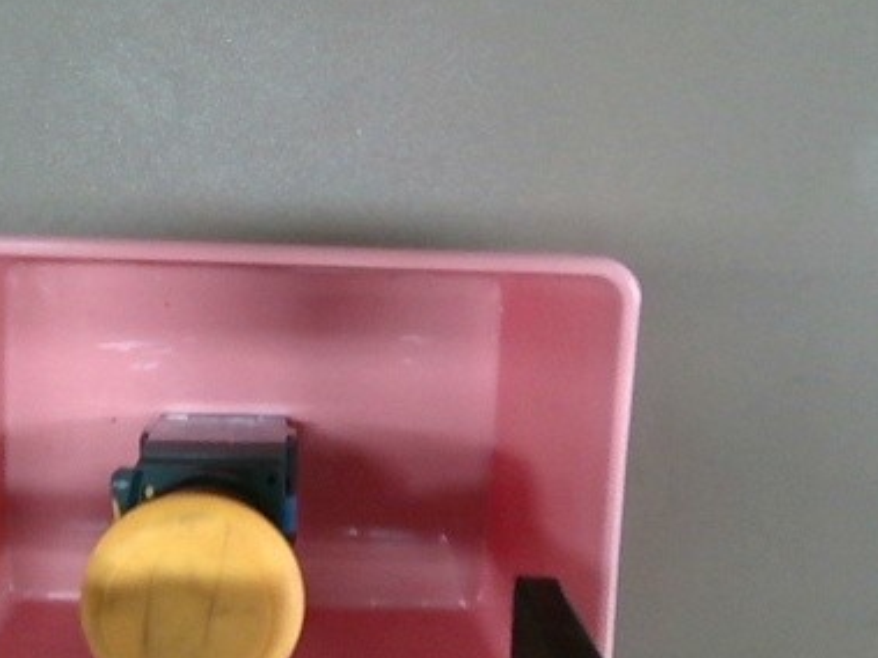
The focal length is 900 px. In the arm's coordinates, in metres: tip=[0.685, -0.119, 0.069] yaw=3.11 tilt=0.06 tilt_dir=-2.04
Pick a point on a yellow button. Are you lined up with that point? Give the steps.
Yellow button: at (193, 596)
Where the gripper would land: (257, 598)
Error right in the image: about -0.010 m
Error up in the image: about 0.006 m
Image right, in the arm's axes = (cos(yaw), sin(yaw)) = (cos(3.11), sin(3.11)) = (-1.000, 0.032)
Image up, in the arm's axes = (-sin(yaw), cos(yaw)) = (-0.032, -1.000)
Move = error right * image right + error up * image up = -0.010 * (-1.000, 0.032) + 0.006 * (-0.032, -1.000) = (0.010, -0.006) m
New position = tip + move = (0.685, -0.119) + (0.010, -0.006) = (0.695, -0.125) m
Distance to move = sqrt(0.010^2 + (-0.006)^2) = 0.012 m
Lined up (within 0.02 m)? 0.012 < 0.02, so yes
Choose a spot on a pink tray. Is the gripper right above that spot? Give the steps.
Pink tray: at (242, 258)
Where the gripper would land: (257, 598)
Error right in the image: about -0.002 m
Error up in the image: about 0.063 m
Image right, in the arm's axes = (cos(yaw), sin(yaw)) = (cos(3.11), sin(3.11)) = (-1.000, 0.032)
Image up, in the arm's axes = (-sin(yaw), cos(yaw)) = (-0.032, -1.000)
Move = error right * image right + error up * image up = -0.002 * (-1.000, 0.032) + 0.063 * (-0.032, -1.000) = (0.000, -0.063) m
New position = tip + move = (0.685, -0.119) + (0.000, -0.063) = (0.685, -0.182) m
Distance to move = sqrt(0.000^2 + (-0.063)^2) = 0.063 m
Lined up (within 0.02 m)? 0.063 >= 0.02, so no
